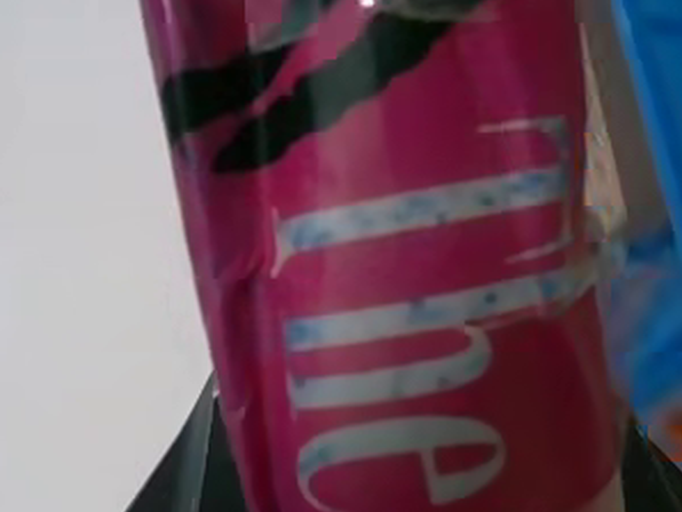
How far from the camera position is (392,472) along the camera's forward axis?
0.06 meters

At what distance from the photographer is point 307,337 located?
0.188 feet

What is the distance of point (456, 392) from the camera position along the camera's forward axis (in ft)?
0.18

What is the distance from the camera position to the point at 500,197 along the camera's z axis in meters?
0.06

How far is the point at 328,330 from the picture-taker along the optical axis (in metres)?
0.06

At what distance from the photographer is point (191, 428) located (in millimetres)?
77

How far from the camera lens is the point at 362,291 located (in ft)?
0.18

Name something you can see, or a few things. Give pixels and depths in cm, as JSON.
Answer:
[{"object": "pink cover", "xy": [408, 222], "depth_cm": 5.7}]

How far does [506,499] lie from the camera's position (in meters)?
0.06
